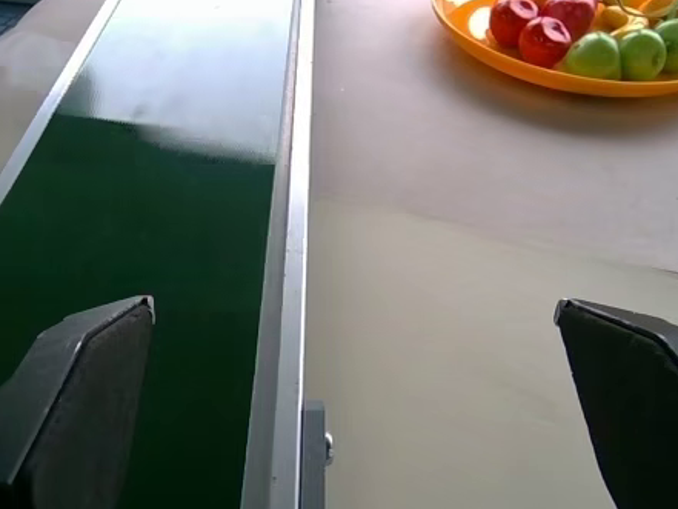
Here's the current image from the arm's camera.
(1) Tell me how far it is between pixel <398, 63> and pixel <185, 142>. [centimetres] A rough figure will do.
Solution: Approximately 23 cm.
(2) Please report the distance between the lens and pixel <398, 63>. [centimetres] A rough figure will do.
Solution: Approximately 39 cm.
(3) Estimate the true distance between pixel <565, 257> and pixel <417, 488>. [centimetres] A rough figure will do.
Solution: Approximately 13 cm.
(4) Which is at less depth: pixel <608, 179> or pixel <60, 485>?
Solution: Pixel <60, 485>.
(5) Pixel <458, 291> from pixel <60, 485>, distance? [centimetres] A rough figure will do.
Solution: Approximately 20 cm.
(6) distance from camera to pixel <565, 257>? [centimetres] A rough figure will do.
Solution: Approximately 27 cm.
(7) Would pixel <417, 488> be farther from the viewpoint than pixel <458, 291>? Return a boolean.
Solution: False
